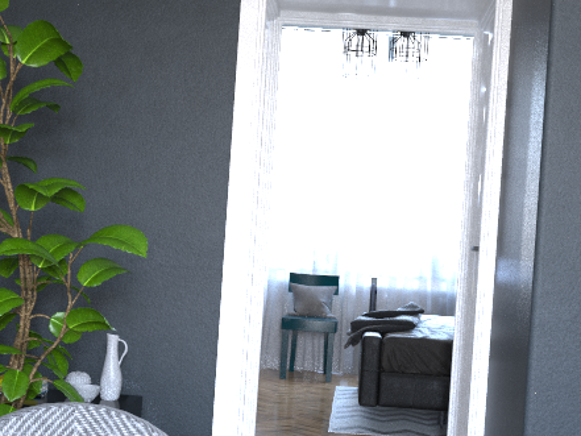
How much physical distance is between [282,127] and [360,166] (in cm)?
71

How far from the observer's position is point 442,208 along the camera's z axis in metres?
9.43

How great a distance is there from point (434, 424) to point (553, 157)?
3.65 m

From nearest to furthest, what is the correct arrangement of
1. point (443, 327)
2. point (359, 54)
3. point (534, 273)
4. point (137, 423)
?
point (137, 423) → point (534, 273) → point (443, 327) → point (359, 54)

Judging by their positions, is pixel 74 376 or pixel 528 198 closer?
pixel 528 198

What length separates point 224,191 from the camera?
16.3 feet

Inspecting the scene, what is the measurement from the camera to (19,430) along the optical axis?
6.09 feet

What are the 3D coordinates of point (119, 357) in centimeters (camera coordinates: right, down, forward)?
(-73, 60, 500)

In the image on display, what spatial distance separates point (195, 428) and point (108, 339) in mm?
578

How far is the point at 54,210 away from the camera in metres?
5.02

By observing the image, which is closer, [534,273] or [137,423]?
[137,423]

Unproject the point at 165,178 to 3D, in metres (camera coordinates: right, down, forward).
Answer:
(-0.54, -0.17, 5.00)

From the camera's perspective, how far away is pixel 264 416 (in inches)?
276

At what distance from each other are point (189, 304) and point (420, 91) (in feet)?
16.1

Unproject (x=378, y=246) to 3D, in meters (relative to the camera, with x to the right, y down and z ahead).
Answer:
(0.75, 0.25, 9.87)

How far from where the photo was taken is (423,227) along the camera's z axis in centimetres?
942

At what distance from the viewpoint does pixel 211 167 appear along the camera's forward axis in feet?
16.4

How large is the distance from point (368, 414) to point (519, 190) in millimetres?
3408

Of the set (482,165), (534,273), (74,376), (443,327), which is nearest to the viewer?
(534,273)

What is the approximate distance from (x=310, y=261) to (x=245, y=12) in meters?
4.74

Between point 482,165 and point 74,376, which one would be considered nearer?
point 74,376

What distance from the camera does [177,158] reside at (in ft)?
16.4

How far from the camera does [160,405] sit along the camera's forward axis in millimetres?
4984
